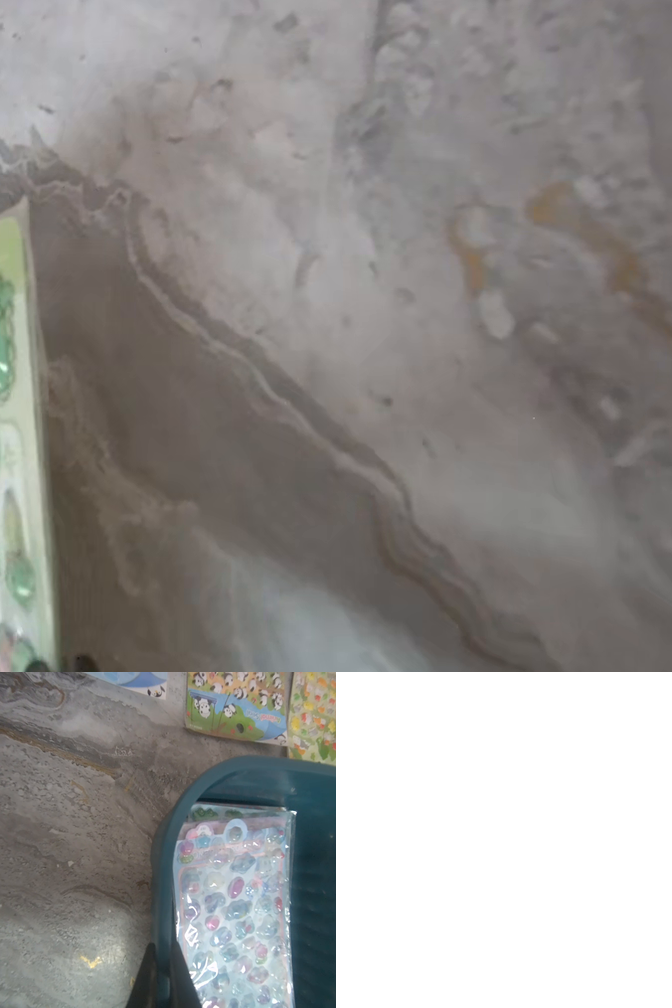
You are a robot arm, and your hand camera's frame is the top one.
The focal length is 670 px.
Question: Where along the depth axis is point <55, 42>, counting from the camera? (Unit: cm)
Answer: 12.9

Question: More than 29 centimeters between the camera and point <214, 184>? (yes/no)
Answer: no

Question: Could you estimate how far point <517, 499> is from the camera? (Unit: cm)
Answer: 10.4

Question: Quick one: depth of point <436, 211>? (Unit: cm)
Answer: 10.7

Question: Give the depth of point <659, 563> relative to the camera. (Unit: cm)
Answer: 10.0

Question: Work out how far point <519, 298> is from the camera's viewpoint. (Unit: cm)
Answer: 10.5

